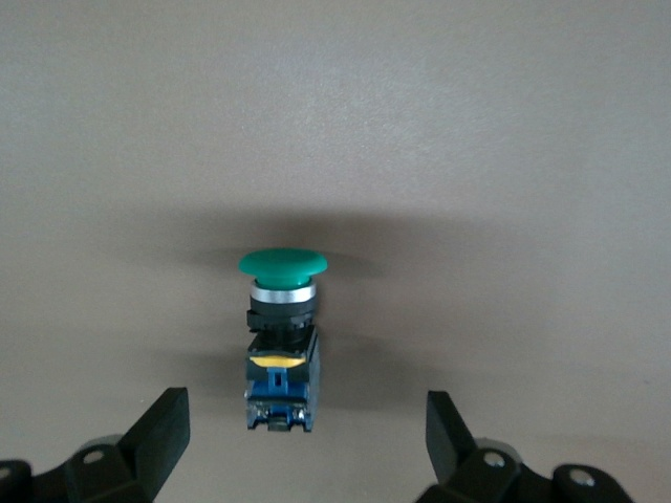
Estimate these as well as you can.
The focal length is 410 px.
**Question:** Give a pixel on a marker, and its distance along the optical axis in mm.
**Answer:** The camera can't see the marker from here.

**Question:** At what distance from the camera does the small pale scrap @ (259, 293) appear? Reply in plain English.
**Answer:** This image doesn't seem to have a small pale scrap in it.

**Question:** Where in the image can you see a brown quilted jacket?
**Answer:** I'd need a view that shows the brown quilted jacket, and this one doesn't.

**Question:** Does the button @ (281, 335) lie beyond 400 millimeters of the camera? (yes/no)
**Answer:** No.

